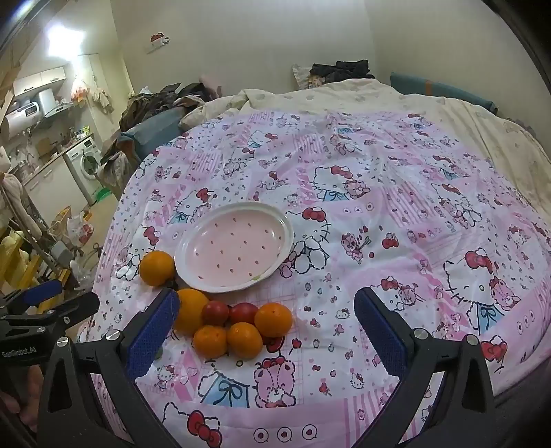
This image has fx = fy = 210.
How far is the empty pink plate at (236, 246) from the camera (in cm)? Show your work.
Real size ≈ 19.7 cm
Edge pixels: (178, 275), (287, 219)
Apparent size = √((287 - 178)² + (275 - 219)²) = 123 px
Depth = focal length × real size / apparent size = 210 × 19.7 / 123 = 33.6 cm
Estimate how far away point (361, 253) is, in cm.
29.9
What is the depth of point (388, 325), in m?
0.070
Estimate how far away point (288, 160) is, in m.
0.510
